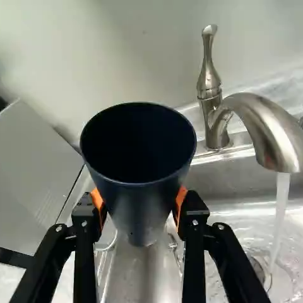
- the dark blue cup @ <139, 148> vs the faucet @ <268, 133> nearer camera: the dark blue cup
- the point at <155, 278> z distance from camera: 16.8 inches
- the point at <3, 59> range from camera: 15.1 inches
- depth at the point at <302, 182>: 15.9 inches
- depth at the point at <182, 51>: 14.7 inches
- measured distance the point at <302, 182> to the faucet @ <268, 133>: 14.2 inches
- camera depth of the point at <215, 142>: 15.6 inches
